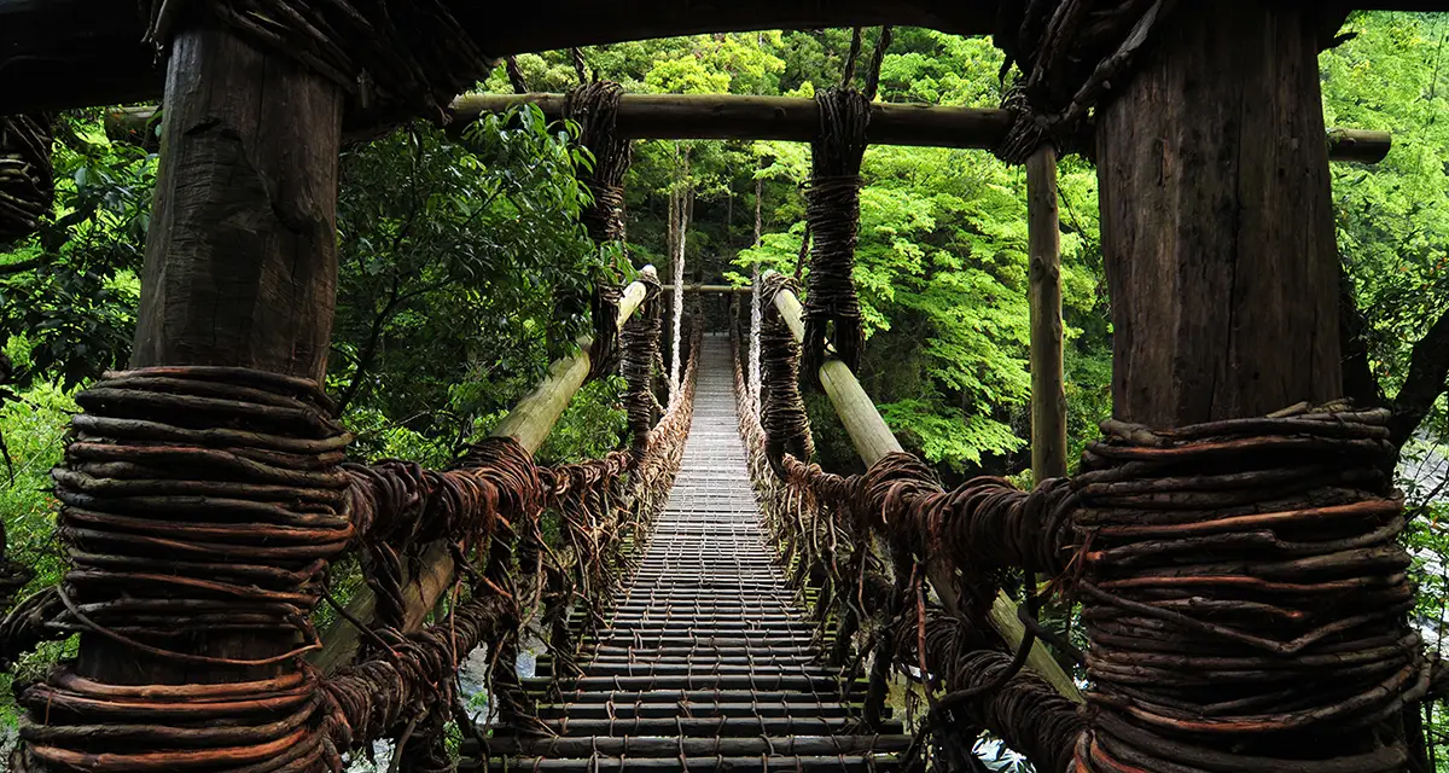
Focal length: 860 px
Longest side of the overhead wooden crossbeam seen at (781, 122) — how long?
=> 5.45 meters
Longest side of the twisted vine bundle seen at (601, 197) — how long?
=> 1.14 meters
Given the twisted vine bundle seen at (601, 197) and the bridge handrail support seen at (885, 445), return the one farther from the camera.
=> the twisted vine bundle
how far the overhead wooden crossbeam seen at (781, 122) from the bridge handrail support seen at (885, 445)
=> 1.32 meters
